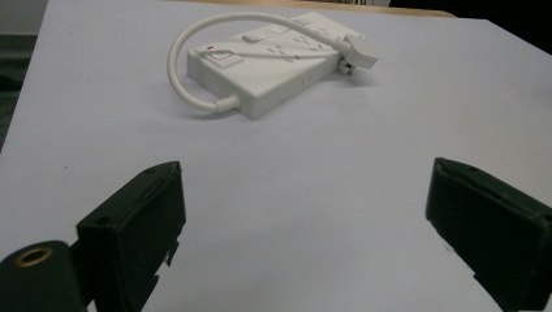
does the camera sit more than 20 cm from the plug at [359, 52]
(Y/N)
Y
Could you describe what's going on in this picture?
A white power strip with a looped white cord lies on a plain, pale tabletop. Two dark gripper fingers reach in from the lower left and lower right, with open space between them.
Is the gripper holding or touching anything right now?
No, it's holding nothing.
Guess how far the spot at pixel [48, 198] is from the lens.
Approximately 16.1 cm
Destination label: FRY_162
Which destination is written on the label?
FRY_162
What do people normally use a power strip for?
It is used to plug several electrical devices into a single wall outlet.
